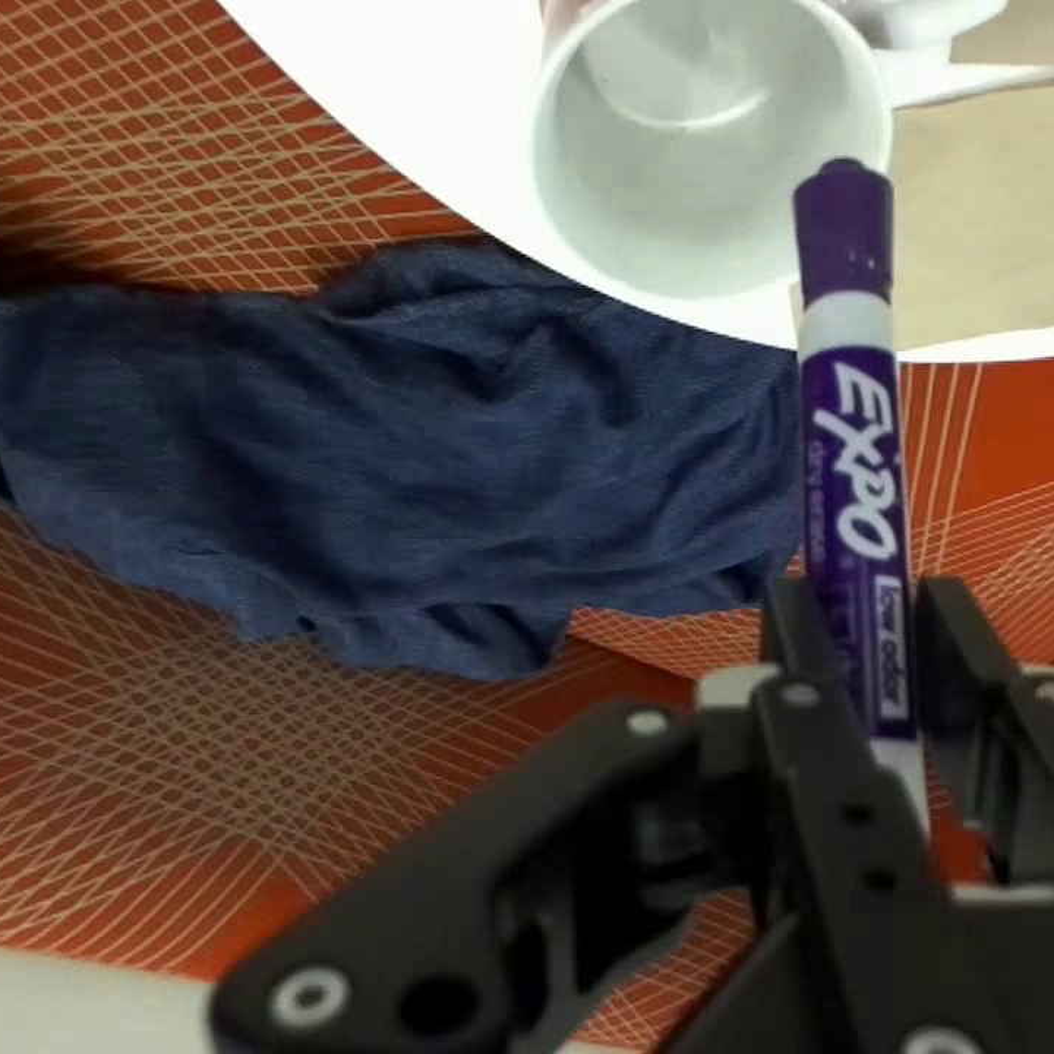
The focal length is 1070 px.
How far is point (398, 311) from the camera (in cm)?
71.5
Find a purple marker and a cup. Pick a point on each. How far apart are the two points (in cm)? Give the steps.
Purple marker: pixel (851, 466), depth ~ 17.2 cm
Cup: pixel (700, 92), depth ~ 33.7 cm
Offset across the image ~ 12.8 cm
Depth offset = 33.7 - 17.2 = 16.5 cm
Straight-line distance = sqrt(offset across the image**2 + depth offset**2) = sqrt(12.8**2 + 16.5**2) = 20.9 cm
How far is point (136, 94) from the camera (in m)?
0.63
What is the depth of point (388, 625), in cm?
87.2
